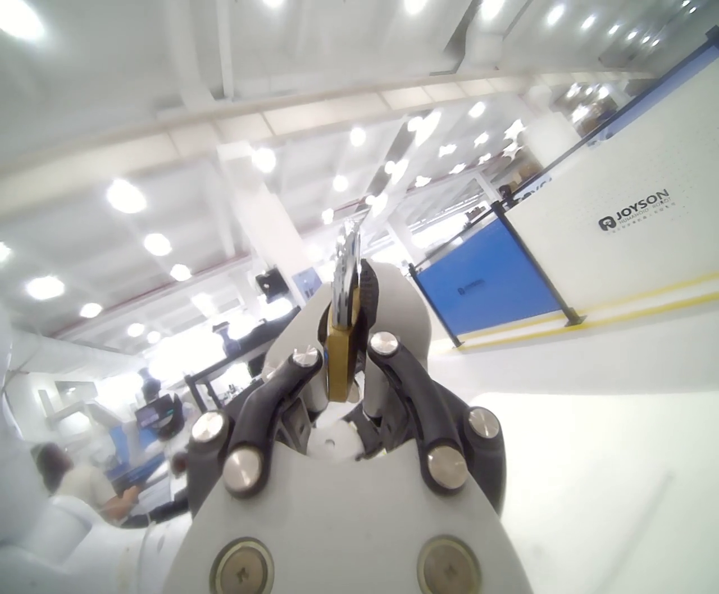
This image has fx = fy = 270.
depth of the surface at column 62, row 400 Around 388.1 centimeters.
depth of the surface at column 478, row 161 Around 618.4 centimeters.
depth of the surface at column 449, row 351 Around 356.9 centimeters.
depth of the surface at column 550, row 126 Around 489.9 centimeters.
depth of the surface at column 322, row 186 Around 466.8 centimeters.
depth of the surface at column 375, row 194 Around 580.9 centimeters.
